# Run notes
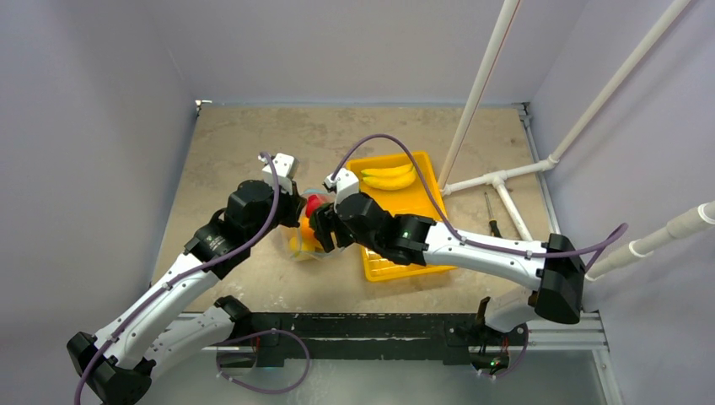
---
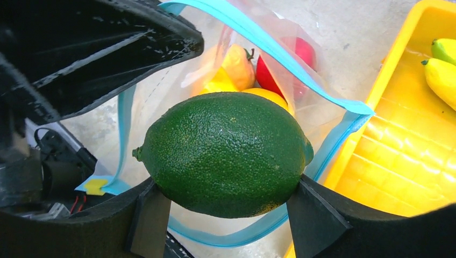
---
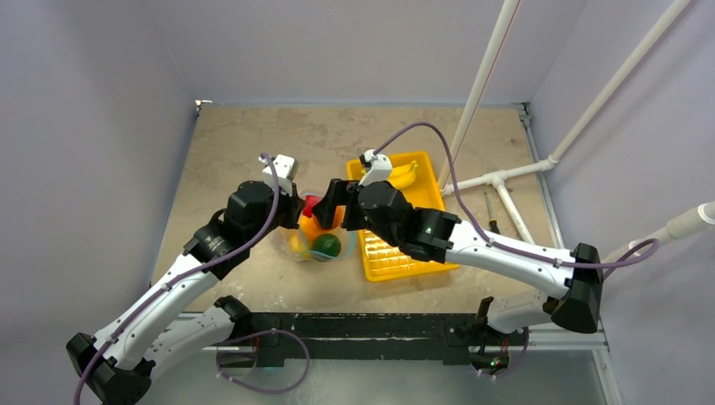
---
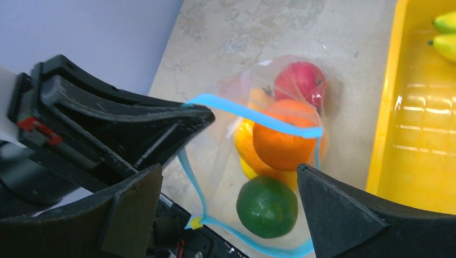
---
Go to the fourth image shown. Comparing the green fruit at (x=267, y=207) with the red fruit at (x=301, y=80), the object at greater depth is the red fruit.
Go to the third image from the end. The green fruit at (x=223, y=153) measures 6.5 centimetres across.
